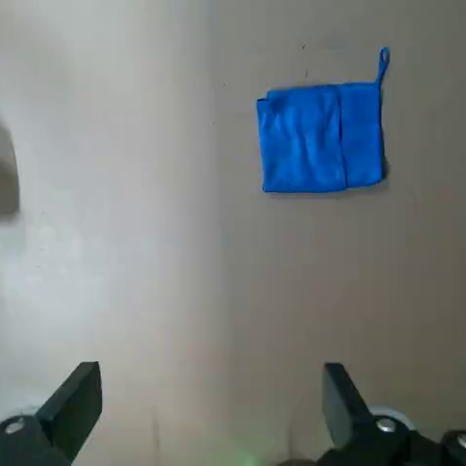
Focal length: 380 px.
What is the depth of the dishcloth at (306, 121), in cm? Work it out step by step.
Real size ≈ 17.3 cm
Edges: (257, 124), (380, 119)
Size in the image = √((380 − 257)² + (124 − 119)²) = 123 px
Depth = focal length × real size / size in the image = 380 × 17.3 / 123 = 53.4 cm
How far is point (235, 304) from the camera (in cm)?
60.0
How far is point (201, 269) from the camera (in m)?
0.595
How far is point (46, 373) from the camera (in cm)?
66.1
